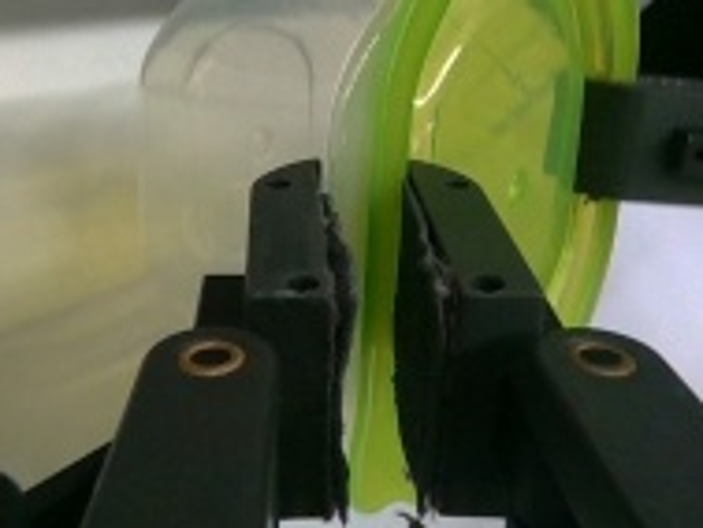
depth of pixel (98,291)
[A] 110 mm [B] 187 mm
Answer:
[B]
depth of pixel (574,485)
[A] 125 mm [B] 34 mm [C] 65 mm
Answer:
[C]
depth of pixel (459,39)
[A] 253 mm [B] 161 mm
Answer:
[B]
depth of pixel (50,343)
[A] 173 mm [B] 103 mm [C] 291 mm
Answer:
[A]
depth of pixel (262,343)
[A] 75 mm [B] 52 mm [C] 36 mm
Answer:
[A]
